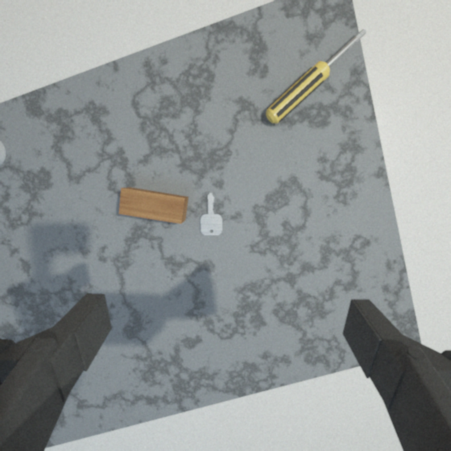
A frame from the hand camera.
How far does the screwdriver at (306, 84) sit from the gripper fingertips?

Estimated at 221 mm.

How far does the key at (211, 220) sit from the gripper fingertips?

Estimated at 165 mm.

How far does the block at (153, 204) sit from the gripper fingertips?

Estimated at 164 mm.

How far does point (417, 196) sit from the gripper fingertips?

Estimated at 266 mm.

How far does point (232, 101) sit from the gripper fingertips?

Estimated at 215 mm.

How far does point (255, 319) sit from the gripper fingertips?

Estimated at 198 mm.

